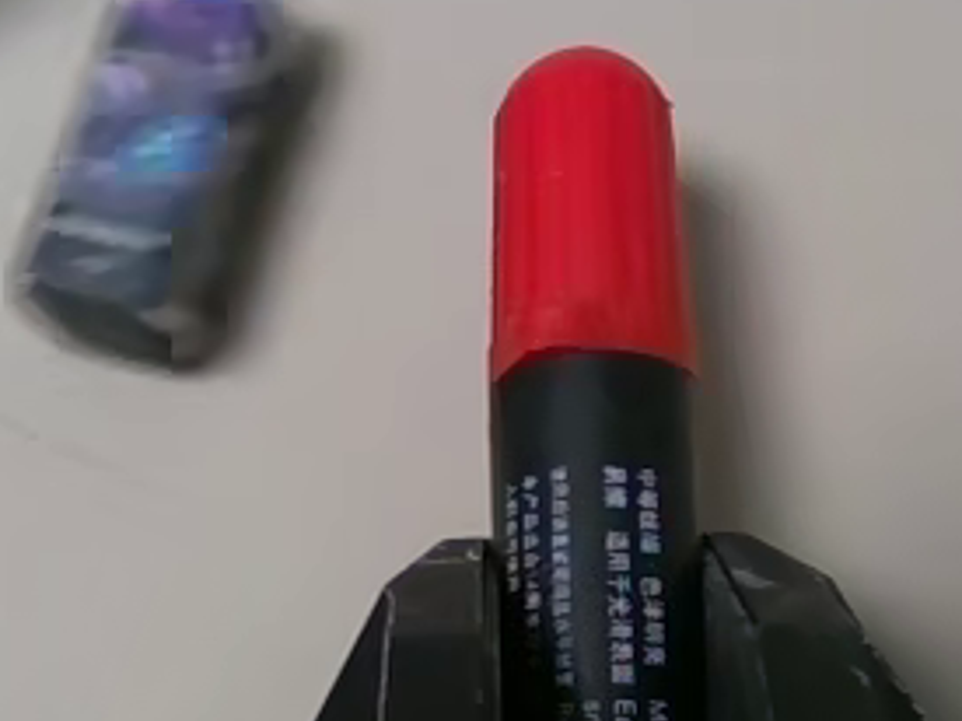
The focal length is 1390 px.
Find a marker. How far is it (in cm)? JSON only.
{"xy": [596, 533], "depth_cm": 10.9}
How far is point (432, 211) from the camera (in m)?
0.144
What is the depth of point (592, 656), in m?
0.106
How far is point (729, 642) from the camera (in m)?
0.102
